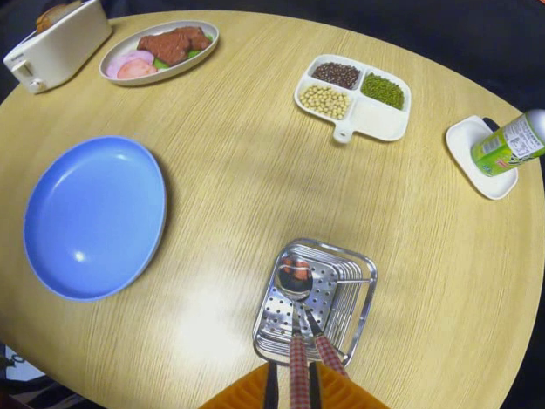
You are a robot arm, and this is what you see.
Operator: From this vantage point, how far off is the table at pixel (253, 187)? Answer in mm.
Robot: 316 mm.
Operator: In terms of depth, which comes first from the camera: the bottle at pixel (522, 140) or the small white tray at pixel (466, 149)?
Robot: The bottle.
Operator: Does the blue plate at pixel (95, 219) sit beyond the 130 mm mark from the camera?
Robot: Yes.
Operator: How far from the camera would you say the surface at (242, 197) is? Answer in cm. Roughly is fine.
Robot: 31 cm.
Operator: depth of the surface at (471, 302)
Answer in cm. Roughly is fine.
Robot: 28 cm.
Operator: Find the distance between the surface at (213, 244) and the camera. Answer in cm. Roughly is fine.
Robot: 29 cm.
